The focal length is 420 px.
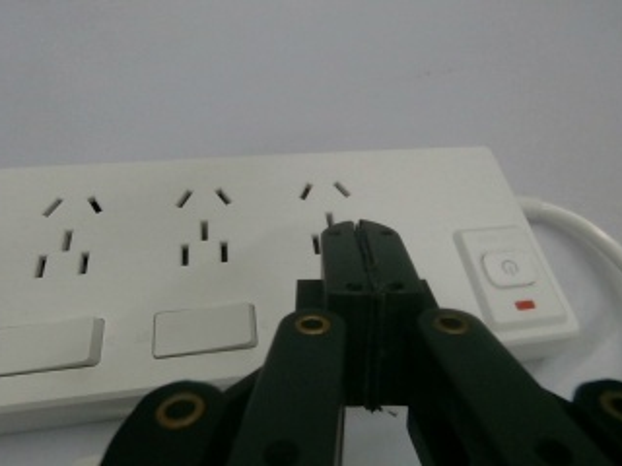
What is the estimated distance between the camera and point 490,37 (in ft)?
0.899

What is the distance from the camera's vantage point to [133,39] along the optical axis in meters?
0.240

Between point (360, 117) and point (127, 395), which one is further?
point (360, 117)

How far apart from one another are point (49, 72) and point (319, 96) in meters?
0.141

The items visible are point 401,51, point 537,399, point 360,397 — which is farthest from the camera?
point 401,51

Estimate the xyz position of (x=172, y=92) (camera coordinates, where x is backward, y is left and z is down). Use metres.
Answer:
(-0.218, 0.072, -0.073)

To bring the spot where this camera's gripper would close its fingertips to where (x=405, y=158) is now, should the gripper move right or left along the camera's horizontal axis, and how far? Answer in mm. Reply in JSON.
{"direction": "right", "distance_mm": 28}

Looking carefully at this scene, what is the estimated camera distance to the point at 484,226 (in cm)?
15.7

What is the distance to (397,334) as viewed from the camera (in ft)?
0.268

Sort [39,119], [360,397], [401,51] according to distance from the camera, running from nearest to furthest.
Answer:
[360,397], [39,119], [401,51]

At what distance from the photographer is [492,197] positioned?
16.6 centimetres

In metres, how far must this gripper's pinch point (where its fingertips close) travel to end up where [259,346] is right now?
0.038

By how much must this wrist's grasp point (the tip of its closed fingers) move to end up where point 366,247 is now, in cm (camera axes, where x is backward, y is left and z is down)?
(1.5, -0.3, -0.4)

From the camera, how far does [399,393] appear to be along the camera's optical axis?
83 millimetres

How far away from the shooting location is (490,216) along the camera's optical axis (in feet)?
0.526

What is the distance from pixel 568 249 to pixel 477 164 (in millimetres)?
58

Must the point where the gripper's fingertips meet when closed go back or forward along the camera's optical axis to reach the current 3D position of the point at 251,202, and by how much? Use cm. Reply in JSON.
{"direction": "forward", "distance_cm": 3.9}

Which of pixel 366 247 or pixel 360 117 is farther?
pixel 360 117

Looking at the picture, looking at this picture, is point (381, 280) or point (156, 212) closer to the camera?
point (381, 280)

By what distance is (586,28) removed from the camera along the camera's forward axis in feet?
0.959

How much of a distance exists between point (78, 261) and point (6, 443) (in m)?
0.058

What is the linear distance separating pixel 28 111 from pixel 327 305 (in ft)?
0.650

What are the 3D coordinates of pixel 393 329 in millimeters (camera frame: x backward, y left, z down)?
(-81, -16, 19)

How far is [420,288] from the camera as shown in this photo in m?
0.082

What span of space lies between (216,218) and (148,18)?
0.175m

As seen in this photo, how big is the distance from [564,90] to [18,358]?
29.3cm

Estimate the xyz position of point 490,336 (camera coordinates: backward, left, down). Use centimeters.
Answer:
(-7.0, -3.0, 1.7)
